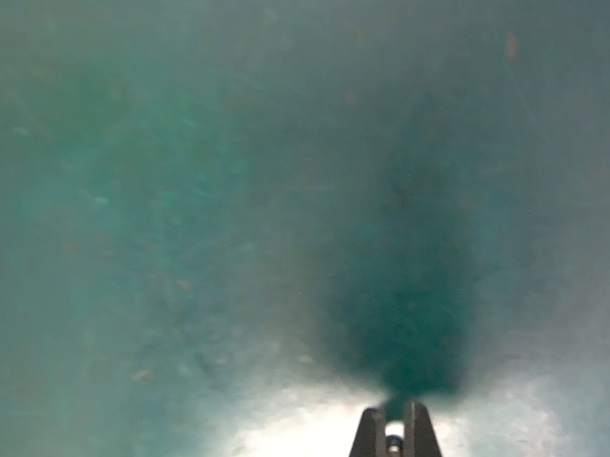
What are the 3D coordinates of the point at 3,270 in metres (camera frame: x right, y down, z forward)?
(-0.097, 0.013, 0.136)

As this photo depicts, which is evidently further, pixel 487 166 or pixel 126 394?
pixel 126 394

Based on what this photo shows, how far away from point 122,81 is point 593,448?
179 mm

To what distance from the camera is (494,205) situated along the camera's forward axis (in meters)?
0.10

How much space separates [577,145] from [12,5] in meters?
0.18

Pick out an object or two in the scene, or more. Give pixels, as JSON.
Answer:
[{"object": "small shiny wing nut", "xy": [394, 443]}]

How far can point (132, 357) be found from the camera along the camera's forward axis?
0.13 m

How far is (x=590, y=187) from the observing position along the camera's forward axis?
9.2cm

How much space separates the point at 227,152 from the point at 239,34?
33 millimetres

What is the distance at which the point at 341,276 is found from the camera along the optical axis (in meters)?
0.11

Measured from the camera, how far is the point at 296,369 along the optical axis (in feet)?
0.37

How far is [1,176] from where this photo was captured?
134 millimetres

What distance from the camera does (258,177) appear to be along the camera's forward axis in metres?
0.11

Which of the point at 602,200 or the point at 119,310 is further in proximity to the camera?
the point at 119,310

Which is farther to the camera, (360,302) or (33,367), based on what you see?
(33,367)

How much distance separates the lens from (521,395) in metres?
0.10

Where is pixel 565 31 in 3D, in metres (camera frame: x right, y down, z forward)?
(0.074, -0.052, 0.091)

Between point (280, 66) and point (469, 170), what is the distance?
63 mm
